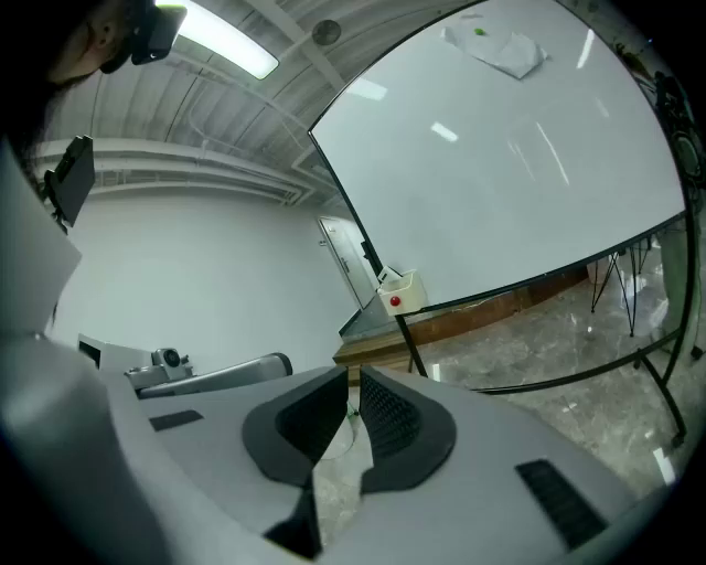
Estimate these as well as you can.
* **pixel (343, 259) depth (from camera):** 11.2 ft
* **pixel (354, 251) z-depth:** 13.1 ft
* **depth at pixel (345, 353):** 6.8 ft
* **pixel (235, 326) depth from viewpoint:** 4.6 ft
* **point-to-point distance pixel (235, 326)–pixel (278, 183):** 6.4 ft
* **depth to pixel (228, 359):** 4.0 ft
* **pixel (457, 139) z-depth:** 1.1 ft
